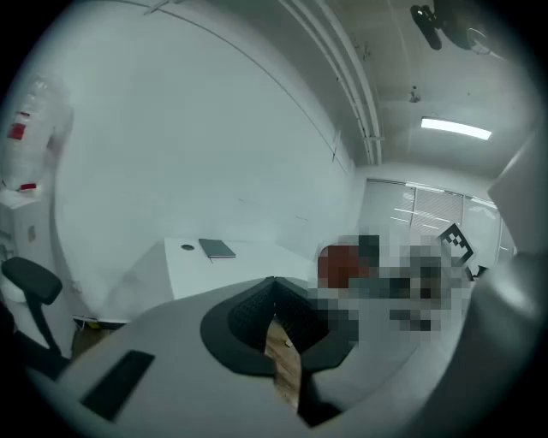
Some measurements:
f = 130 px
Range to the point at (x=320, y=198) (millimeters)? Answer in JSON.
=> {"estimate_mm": 1810}
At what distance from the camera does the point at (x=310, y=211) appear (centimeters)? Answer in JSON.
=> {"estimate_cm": 166.2}
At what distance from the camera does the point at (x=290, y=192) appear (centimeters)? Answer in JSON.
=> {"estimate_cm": 130.9}
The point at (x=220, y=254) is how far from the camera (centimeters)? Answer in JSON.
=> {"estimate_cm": 64.4}
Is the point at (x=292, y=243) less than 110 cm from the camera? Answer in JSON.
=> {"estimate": false}
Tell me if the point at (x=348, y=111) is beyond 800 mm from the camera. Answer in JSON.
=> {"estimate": true}
